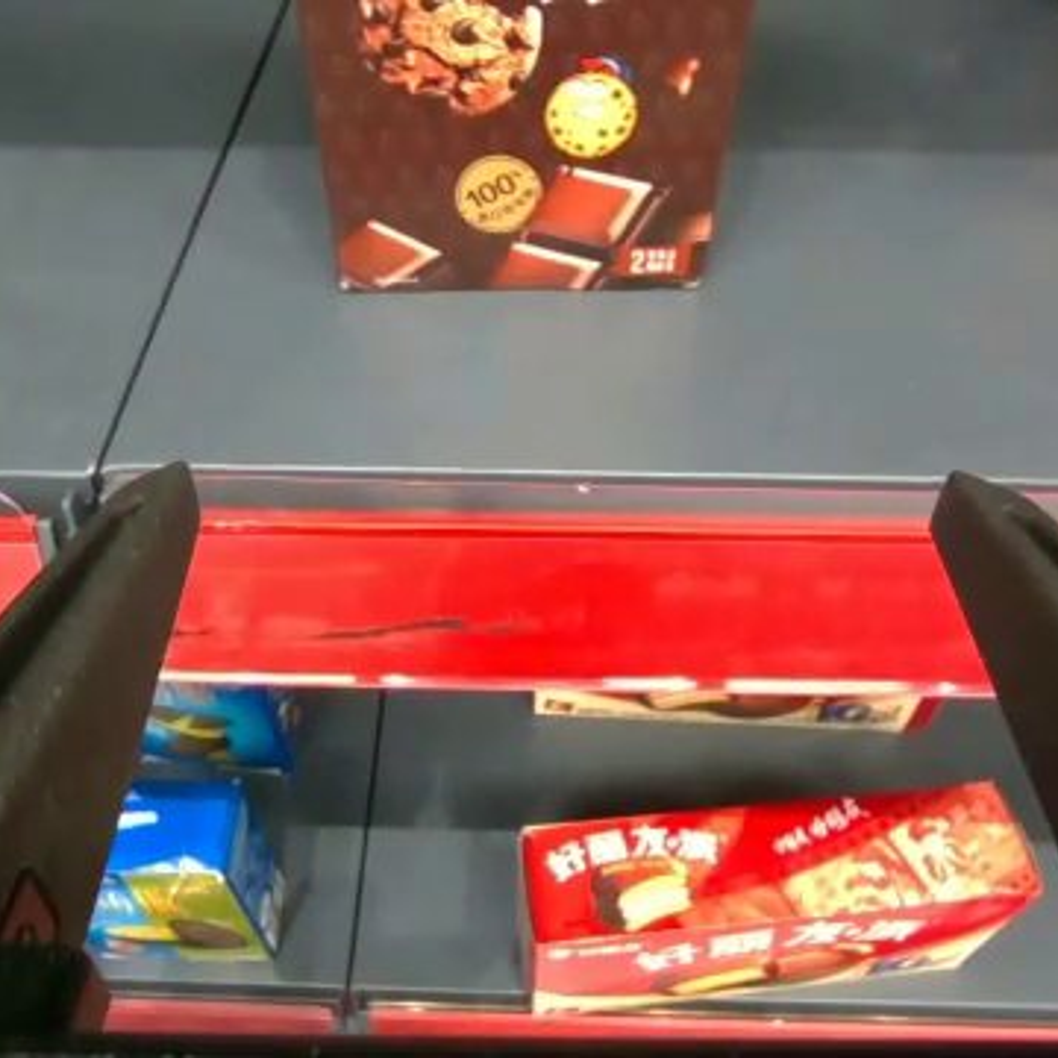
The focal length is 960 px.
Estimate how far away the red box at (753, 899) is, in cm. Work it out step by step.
True span ≈ 24.8 cm
Endpoints: (529, 922), (1035, 872)
Span in the image = √((1035 - 529)² + (922 - 872)²) = 508 px
Depth = focal length × true span / span in the image = 960 × 24.8 / 508 = 46.9 cm
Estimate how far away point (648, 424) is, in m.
0.279
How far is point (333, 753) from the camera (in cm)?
62.0
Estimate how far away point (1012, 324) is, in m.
0.305
